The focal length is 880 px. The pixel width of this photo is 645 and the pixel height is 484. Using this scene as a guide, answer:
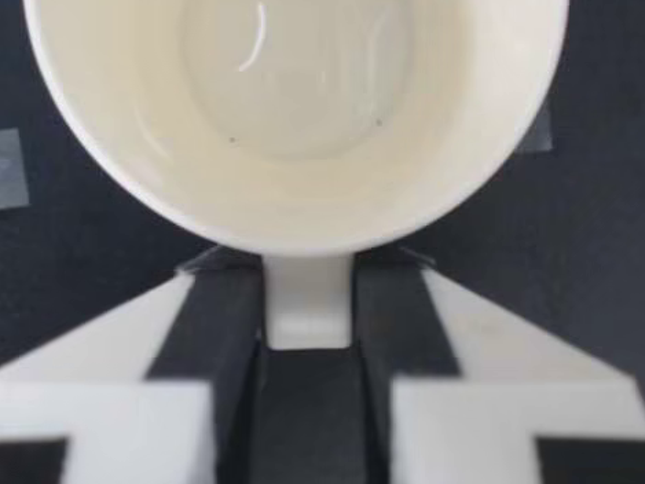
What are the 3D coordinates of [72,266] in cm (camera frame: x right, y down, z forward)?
(-6.2, 0.6, 21.7)

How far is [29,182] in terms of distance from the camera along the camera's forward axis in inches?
8.41

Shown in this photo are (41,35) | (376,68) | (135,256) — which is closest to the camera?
(41,35)

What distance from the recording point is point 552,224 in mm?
221

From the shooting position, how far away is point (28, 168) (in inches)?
8.39

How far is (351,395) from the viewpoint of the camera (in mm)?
225

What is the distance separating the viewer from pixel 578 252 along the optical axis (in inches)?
8.76

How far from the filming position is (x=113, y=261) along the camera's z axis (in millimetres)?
217

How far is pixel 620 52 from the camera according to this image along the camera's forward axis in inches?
8.51

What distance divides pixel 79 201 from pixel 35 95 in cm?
2.7

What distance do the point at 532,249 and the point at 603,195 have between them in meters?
0.022

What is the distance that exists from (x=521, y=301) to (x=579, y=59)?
6.1 centimetres

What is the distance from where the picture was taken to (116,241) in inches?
8.53

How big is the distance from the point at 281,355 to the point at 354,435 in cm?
2.9

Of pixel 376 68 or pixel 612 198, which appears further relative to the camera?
pixel 612 198

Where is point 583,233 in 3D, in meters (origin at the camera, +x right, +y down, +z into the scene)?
(0.066, -0.002, 0.222)

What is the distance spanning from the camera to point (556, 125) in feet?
0.716

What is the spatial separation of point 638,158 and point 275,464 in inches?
4.73

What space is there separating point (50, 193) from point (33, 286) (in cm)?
2.4

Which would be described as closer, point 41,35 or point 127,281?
point 41,35

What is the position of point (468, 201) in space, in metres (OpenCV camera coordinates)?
(0.036, -0.010, 0.221)

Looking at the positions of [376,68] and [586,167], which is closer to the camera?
[376,68]

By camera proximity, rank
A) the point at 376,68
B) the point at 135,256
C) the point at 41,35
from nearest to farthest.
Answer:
the point at 41,35 < the point at 376,68 < the point at 135,256
